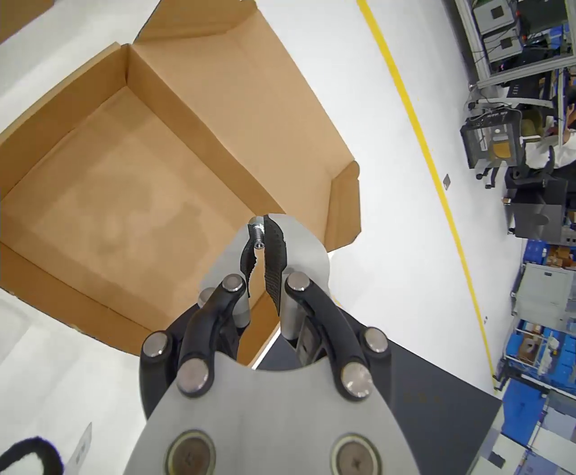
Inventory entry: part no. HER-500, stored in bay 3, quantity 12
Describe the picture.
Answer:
A two-fingered gripper holds a small shiny metal object over an open, empty brown box, with a yellow-lined floor and cluttered equipment in the background.
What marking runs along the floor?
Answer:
A straight yellow line runs across the pale floor.
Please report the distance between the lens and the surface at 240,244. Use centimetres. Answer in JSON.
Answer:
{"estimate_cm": 11.1}
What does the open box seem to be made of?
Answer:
Brown cardboard
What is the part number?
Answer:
HER-500
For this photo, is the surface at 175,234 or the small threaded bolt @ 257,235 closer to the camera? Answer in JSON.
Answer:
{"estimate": "small threaded bolt @ 257,235"}
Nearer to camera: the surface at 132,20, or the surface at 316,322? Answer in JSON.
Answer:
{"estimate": "surface at 316,322"}
